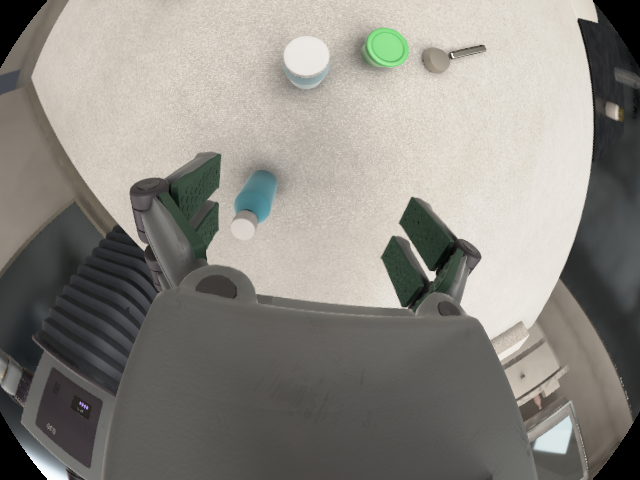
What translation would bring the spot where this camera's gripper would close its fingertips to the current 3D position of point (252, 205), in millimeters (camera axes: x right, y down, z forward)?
(-65, -19, 89)

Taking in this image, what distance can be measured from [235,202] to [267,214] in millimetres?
39

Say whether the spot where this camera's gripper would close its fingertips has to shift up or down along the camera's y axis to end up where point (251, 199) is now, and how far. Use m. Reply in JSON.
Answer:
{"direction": "up", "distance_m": 0.026}

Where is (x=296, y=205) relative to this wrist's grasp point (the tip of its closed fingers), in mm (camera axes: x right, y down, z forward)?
(-31, -35, 196)

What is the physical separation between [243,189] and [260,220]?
0.140 ft

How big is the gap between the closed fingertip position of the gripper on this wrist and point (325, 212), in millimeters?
208

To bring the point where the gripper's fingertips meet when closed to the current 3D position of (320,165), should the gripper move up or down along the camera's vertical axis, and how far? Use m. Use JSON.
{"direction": "up", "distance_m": 0.086}

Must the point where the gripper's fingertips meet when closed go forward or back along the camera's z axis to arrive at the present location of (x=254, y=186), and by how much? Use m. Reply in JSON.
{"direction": "forward", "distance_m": 0.107}

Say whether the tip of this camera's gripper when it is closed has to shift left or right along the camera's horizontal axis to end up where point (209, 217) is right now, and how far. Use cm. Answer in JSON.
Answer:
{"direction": "left", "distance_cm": 5.6}

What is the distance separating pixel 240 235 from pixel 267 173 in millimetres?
111

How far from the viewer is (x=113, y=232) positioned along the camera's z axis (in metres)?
0.479

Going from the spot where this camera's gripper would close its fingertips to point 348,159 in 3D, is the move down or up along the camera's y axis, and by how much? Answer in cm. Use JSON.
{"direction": "up", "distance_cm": 9.4}

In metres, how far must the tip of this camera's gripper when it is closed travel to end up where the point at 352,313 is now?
0.089

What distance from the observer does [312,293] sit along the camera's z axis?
0.446m

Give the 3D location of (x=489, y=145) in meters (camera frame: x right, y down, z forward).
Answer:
(0.287, -0.160, 0.268)

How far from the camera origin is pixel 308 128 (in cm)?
25.8

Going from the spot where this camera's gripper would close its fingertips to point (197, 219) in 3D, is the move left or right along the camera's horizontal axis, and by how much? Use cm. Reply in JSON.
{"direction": "left", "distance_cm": 5.8}

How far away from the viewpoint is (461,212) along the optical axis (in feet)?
1.136

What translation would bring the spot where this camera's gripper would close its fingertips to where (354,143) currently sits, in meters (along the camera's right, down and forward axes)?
(0.051, -0.113, 0.145)

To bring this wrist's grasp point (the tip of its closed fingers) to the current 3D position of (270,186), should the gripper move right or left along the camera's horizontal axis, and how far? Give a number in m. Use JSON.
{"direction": "left", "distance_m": 0.056}
